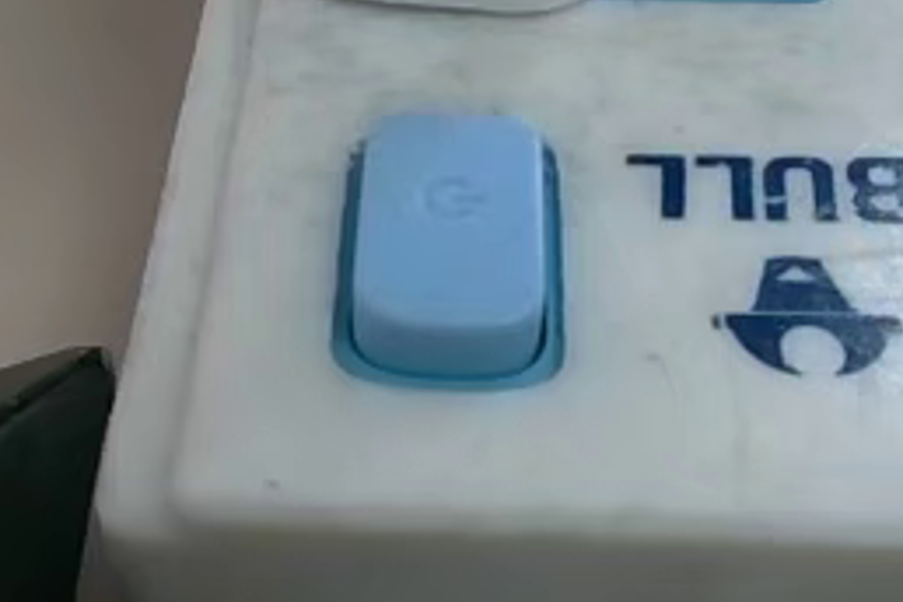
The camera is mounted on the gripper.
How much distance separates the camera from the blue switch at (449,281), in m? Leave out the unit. 0.077
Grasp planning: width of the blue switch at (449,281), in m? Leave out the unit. 0.012
